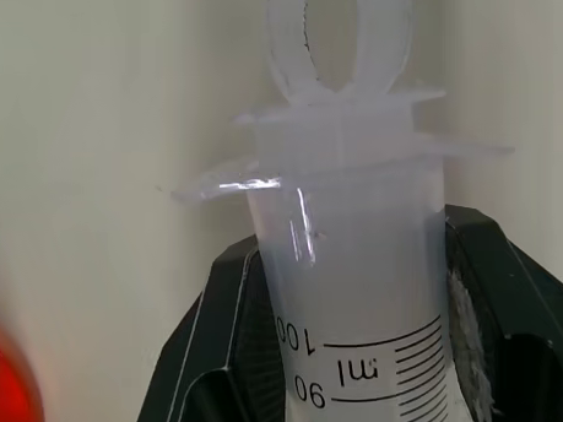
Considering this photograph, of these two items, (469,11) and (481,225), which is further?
(469,11)

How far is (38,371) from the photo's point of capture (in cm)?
16.2

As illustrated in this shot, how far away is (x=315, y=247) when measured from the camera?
0.07 m

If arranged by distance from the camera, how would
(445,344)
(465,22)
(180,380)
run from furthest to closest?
(465,22), (445,344), (180,380)

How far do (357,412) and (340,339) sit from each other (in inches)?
0.53

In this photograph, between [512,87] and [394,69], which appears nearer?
[394,69]

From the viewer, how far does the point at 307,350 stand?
0.08 metres

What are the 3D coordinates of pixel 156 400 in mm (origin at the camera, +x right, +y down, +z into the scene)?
(-16, 24, 61)

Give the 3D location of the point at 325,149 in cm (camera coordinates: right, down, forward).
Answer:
(0.7, -0.9, 7.1)

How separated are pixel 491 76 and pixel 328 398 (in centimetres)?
7.9

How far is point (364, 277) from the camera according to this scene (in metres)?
0.07

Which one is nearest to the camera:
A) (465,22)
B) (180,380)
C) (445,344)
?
(180,380)

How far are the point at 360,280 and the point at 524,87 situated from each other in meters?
0.07

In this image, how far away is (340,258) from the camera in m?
0.07

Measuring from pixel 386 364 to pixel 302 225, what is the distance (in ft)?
0.09

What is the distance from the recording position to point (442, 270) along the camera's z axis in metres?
0.08

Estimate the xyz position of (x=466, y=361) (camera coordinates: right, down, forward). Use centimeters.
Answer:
(2.9, 2.4, 7.5)

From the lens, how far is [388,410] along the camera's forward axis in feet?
0.26

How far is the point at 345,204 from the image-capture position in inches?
2.83

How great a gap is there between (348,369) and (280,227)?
0.03m

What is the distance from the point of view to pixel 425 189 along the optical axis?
0.07m

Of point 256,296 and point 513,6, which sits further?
point 513,6

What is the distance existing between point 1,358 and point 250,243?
0.13 meters
